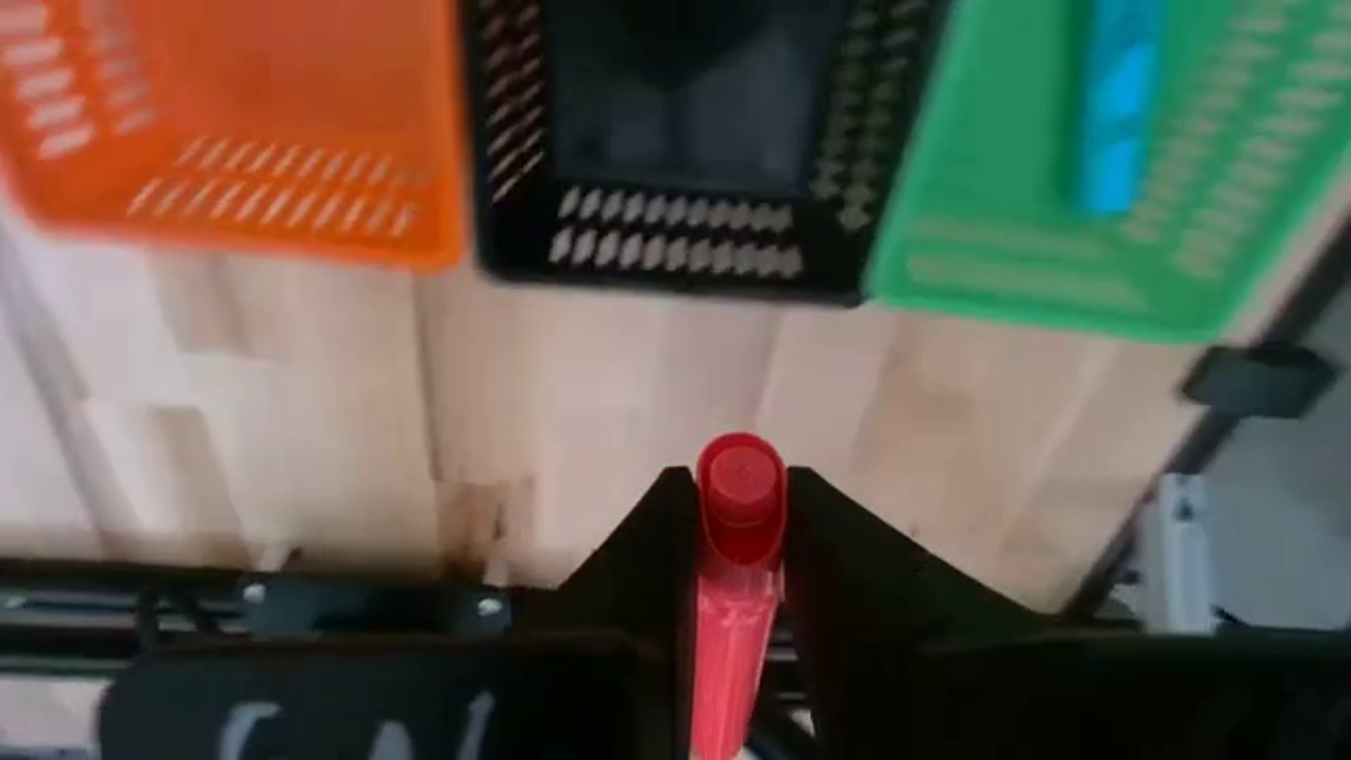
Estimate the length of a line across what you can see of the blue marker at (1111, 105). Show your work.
Actual size ≈ 1.8 cm
Endpoints: (1083, 102), (1148, 110)
Size in the image = √((1148 - 1083)² + (110 - 102)²) = 65 px
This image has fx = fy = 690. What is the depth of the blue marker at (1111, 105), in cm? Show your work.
Distance = focal length · actual size / size in the image = 690 · 1.8 / 65 = 19.1 cm
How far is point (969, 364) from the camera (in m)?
0.28
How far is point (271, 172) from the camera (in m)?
0.20
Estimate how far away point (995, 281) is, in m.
0.21
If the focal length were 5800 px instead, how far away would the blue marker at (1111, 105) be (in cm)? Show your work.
Distance = focal length · actual size / size in the image = 5800 · 1.8 / 65 = 160.6 cm
